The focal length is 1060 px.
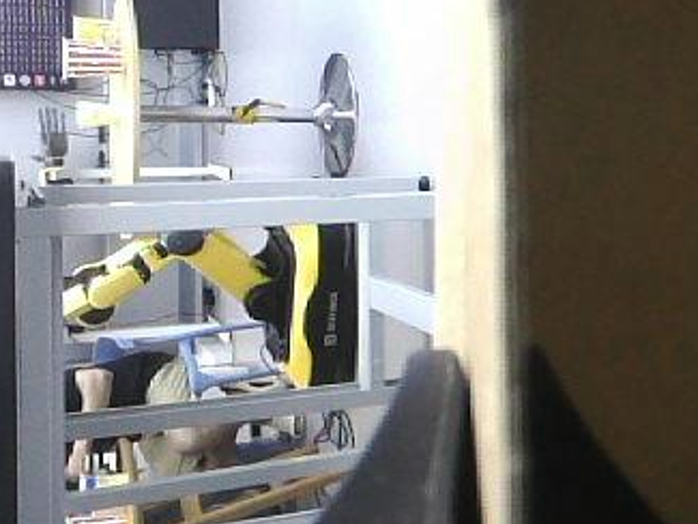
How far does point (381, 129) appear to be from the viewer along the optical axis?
11.541 feet

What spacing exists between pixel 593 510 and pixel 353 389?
313.8cm

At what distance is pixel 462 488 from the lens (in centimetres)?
9.5

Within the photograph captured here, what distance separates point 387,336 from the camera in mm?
3235

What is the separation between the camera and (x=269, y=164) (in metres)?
4.739

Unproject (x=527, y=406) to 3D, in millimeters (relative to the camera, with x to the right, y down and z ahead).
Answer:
(17, 14, 100)

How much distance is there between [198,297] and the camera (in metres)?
5.193

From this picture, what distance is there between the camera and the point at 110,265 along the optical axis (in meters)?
3.721

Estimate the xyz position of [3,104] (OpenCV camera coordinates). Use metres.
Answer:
(-1.631, -0.763, 5.245)

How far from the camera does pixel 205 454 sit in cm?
409.4

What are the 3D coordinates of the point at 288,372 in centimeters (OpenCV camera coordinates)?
(-19.5, 36.4, 364.7)

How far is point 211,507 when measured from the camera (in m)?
3.364

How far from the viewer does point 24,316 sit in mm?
1817
